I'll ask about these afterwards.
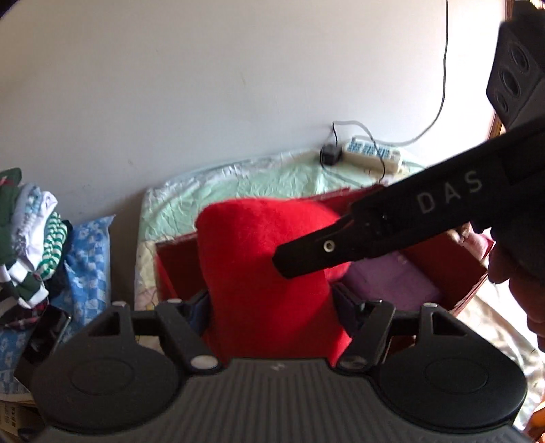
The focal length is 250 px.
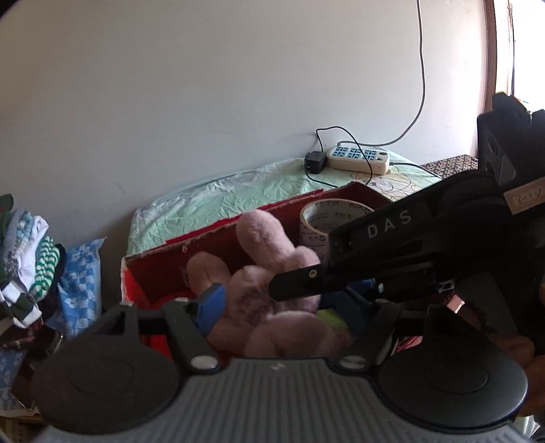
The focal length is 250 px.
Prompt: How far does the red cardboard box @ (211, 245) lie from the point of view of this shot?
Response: roughly 24.7 cm

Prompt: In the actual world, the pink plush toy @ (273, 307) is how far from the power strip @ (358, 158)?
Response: roughly 52.5 cm

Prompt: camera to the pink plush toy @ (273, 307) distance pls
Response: roughly 18.1 cm

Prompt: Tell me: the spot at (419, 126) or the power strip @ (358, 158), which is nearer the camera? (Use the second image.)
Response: the power strip @ (358, 158)

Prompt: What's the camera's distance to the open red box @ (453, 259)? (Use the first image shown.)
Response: roughly 22.6 cm

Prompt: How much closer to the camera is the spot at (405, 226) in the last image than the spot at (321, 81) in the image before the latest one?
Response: 45.7 cm

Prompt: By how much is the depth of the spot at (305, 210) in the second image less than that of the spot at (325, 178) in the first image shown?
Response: 31.9 cm

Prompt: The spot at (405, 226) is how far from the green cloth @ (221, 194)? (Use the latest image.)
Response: roughly 50.0 cm

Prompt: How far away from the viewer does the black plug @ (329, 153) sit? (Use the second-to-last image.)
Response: roughly 60.6 cm

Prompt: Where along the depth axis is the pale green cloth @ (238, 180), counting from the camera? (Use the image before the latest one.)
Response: roughly 56.5 cm

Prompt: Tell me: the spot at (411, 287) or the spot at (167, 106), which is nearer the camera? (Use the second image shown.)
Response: the spot at (411, 287)

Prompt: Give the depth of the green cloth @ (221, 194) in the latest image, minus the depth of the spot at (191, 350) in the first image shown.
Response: 50.4 cm

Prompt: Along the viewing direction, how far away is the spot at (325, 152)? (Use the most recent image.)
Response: roughly 64.5 cm

